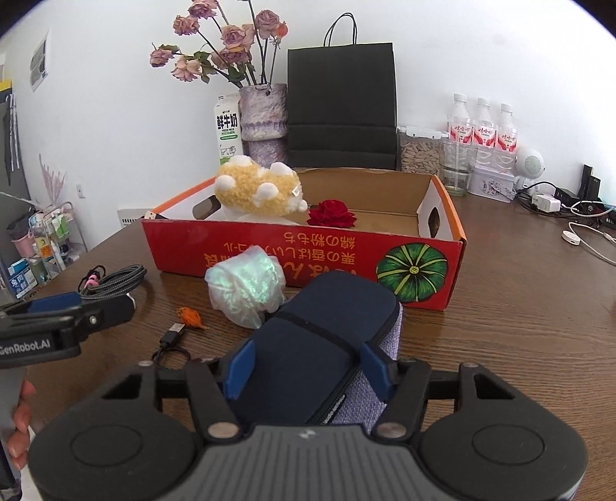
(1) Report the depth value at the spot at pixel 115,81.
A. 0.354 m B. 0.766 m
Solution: B. 0.766 m
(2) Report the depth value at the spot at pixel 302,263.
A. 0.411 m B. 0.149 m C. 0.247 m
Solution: C. 0.247 m
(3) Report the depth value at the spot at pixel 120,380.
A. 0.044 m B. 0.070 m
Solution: B. 0.070 m
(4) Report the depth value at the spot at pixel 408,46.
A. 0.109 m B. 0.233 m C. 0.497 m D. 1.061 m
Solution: C. 0.497 m
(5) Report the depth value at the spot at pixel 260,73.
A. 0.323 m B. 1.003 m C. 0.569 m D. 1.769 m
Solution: C. 0.569 m
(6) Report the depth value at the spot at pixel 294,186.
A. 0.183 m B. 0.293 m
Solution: B. 0.293 m
